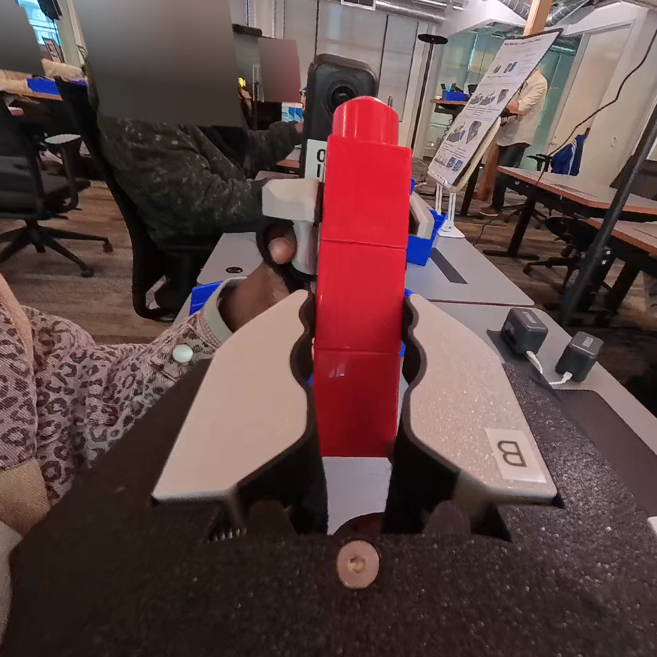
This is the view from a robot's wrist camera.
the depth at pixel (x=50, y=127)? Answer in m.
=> 2.84 m
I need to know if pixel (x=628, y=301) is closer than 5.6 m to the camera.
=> yes
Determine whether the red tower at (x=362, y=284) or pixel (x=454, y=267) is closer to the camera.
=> the red tower at (x=362, y=284)
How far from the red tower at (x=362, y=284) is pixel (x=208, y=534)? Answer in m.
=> 0.08 m
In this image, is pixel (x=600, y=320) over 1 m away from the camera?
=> yes
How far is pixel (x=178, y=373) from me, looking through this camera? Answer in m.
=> 0.31 m
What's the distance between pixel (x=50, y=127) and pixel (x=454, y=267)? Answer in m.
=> 3.34 m
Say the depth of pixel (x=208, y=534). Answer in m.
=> 0.06 m
